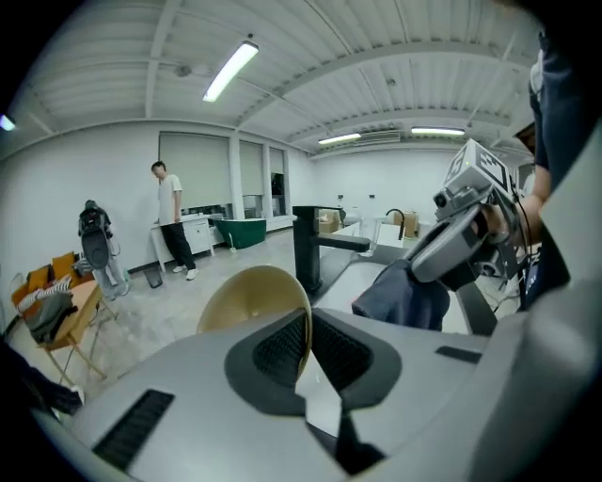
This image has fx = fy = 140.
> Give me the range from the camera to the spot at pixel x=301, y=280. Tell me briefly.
About 0.31 m from the camera.
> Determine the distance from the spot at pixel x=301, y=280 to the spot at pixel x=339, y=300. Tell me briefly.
The distance is about 0.10 m.
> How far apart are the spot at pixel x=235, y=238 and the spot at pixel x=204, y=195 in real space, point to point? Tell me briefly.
Roughly 1.26 m in a straight line.
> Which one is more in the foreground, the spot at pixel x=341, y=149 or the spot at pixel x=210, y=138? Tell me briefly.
Should be the spot at pixel x=210, y=138.
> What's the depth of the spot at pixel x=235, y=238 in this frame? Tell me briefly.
Depth: 2.67 m.
